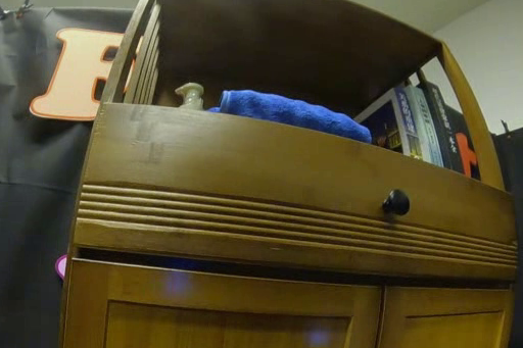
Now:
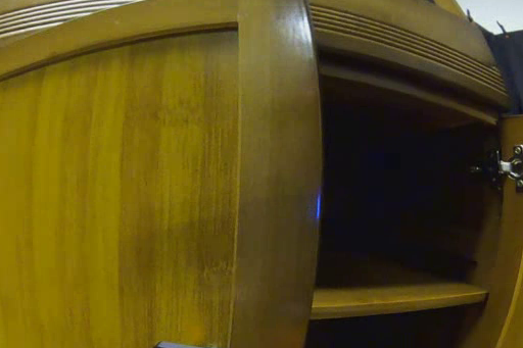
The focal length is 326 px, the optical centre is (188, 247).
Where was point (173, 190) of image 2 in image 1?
out of view
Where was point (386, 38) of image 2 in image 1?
[456, 246]
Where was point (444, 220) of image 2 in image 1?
out of view
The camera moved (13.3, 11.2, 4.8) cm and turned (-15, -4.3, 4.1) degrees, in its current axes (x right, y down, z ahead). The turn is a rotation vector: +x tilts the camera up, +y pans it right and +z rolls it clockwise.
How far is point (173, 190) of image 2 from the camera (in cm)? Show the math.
In image 1: out of view, so can't triangulate
Depth ≈ 14.3 cm
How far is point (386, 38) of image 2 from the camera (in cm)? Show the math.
In image 1: (456, 246)
Lens distortion: too large to triangulate
Depth ≈ 17.9 cm
